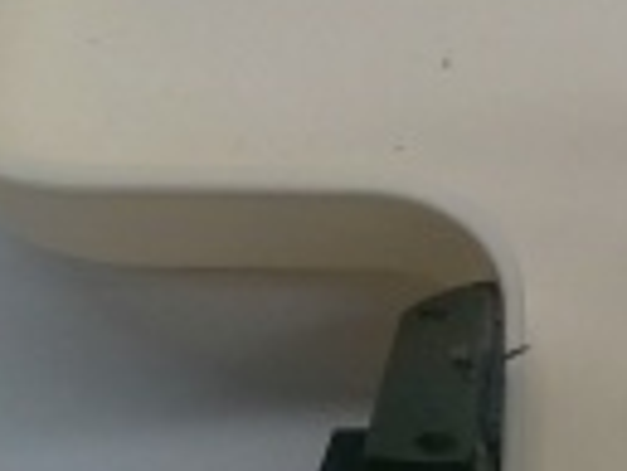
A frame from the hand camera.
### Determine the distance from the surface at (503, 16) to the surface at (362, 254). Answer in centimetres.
5 cm

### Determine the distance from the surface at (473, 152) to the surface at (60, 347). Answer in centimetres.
6 cm

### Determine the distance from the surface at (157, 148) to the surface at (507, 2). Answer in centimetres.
5 cm

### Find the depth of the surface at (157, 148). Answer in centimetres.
13 cm

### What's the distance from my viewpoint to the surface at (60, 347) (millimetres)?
143 mm

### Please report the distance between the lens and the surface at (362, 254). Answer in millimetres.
106 mm

